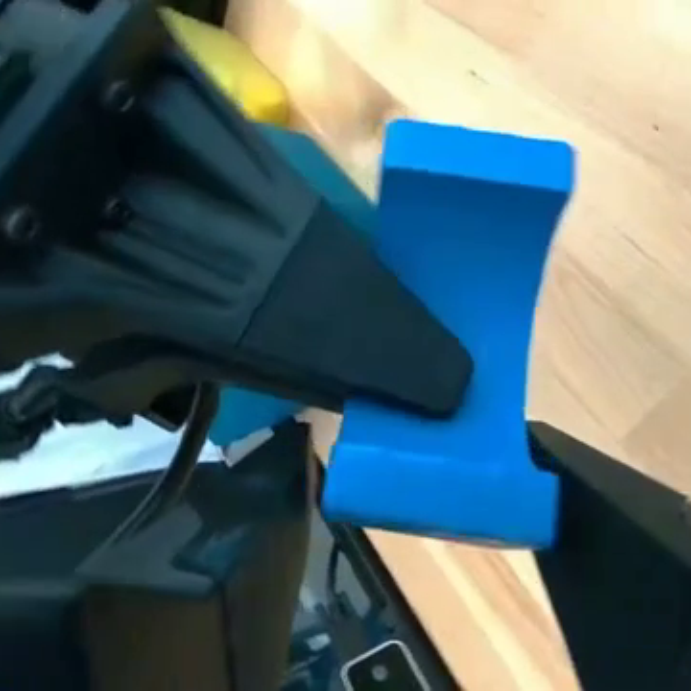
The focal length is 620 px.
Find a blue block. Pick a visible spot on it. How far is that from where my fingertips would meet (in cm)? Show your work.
Where the fingertips would meet: at (422, 453), depth: about 10.9 cm
Blue block: at (457, 323), depth: about 10.1 cm
Ahead = object depth - fingertip depth = 10.1 - 10.9 = -0.8 cm
Right of the fingertips: about 0.5 cm
Down from the fingertips: about -2.2 cm
Distance = sqrt(ahead^2 + right^2 + down^2) = sqrt((-0.8)^2 + 0.5^2 + (-2.2)^2) = 2.4 cm
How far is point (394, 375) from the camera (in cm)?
9.4
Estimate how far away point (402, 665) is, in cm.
35.8
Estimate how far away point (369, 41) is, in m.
0.347
